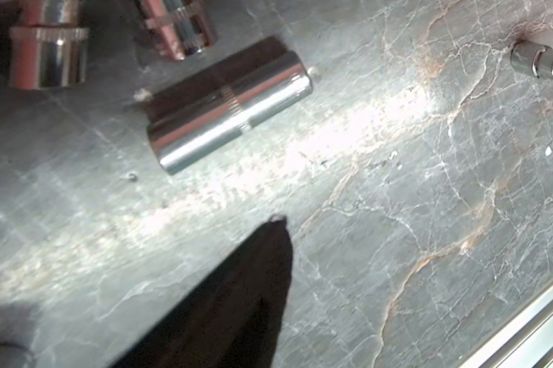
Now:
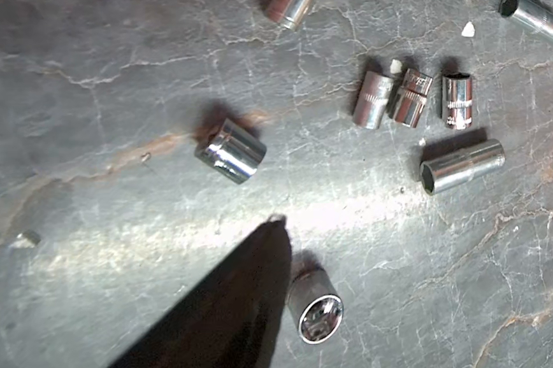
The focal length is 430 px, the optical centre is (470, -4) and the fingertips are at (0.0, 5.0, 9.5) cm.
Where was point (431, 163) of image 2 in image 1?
[161, 124]
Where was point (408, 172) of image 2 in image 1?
[134, 147]
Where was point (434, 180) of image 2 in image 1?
[163, 152]
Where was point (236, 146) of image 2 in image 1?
out of view
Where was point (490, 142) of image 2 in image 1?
[281, 58]
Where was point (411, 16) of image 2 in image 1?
out of view
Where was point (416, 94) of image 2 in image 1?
[51, 28]
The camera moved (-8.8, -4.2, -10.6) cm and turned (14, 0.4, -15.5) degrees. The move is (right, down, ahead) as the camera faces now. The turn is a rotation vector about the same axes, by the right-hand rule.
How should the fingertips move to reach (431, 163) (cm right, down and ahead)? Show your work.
In image 1: (161, 124)
Lens distortion: small
Corrected for the turn = (161, 124) rotated by (-14, -0.4, 15.5) degrees = (90, 148)
Disparity in x = 90 - 431 = -341 px
Pixels from centre = 90 - 470 = -380 px
Depth = (focal length · move right - pixels from centre · move ahead) / disparity = (430 · (-8.8) - (-380) · (-10.6)) / (-341) = (-3784 - 4028) / (-341) = -7812 / (-341) = 22.9 cm
Right of the camera ≈ -2.1 cm
Down from the camera ≈ 8.3 cm
From the fingertips = (right, down, depth) - fingertips = (-2.1, 8.3, 22.9) - (0.0, 5.0, 9.5) = (-2.1, 3.3, 13.4) cm
Between the fingers? no
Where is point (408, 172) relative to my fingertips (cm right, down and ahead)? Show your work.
In image 1: (134, 147)
Lens distortion: small
Corrected for the turn = (134, 147) rotated by (-14, -0.4, 15.5) degrees = (50, 166)
Disparity in x = 50 - 408 = -358 px
Pixels from centre = 50 - 470 = -420 px
Depth = (focal length · move right - pixels from centre · move ahead) / disparity = (430 · (-8.8) - (-420) · (-10.6)) / (-358) = (-3784 - 4452) / (-358) = -8236 / (-358) = 23.0 cm
Right of the camera ≈ -3.3 cm
Down from the camera ≈ 8.8 cm
From the fingertips = (right, down, depth) - fingertips = (-3.3, 8.8, 23.0) - (0.0, 5.0, 9.5) = (-3.3, 3.8, 13.5) cm
Between the fingers? no
